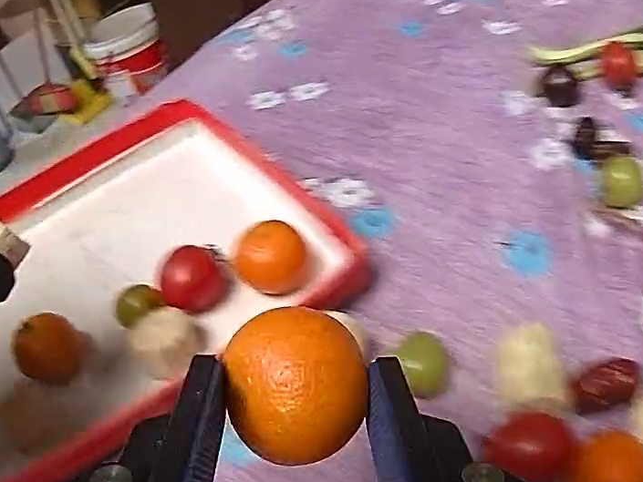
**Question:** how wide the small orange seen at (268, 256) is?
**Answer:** 3.5 centimetres.

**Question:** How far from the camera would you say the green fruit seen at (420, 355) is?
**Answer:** 21.3 centimetres.

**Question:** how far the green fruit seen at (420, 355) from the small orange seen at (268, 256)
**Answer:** 8.5 centimetres.

